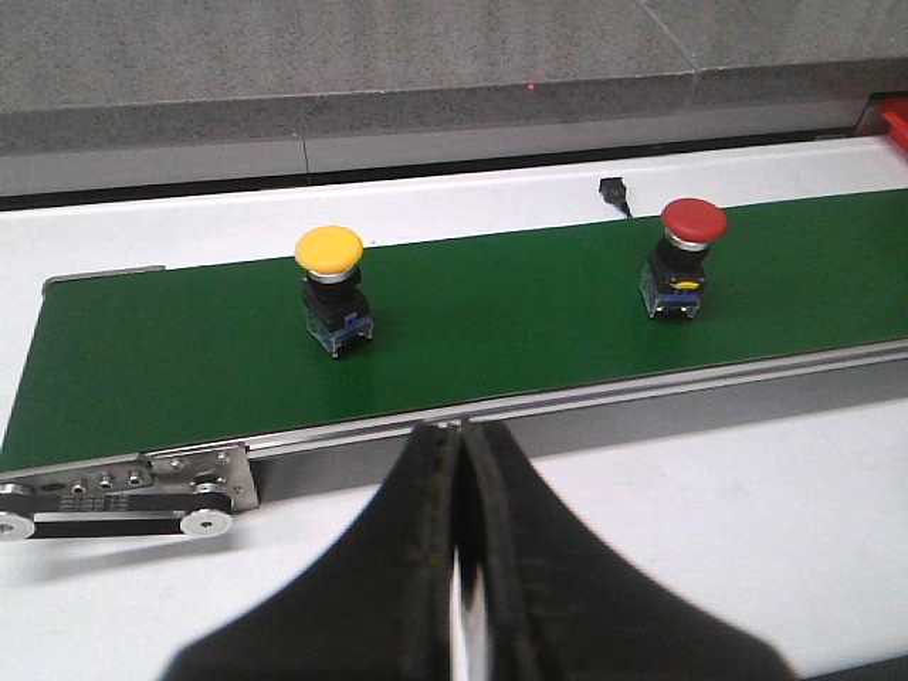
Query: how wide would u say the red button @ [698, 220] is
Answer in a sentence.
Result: To fit around the red button @ [698, 220], the fingers should spread 1.5 in.
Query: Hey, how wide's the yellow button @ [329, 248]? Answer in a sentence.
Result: Width-wise, the yellow button @ [329, 248] comes in at 1.4 in.
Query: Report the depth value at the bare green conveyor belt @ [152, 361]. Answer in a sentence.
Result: In this image, the depth of the bare green conveyor belt @ [152, 361] is roughly 16.5 in.
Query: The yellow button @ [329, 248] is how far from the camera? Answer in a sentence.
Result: The camera sees the yellow button @ [329, 248] at a depth of 15.1 in.
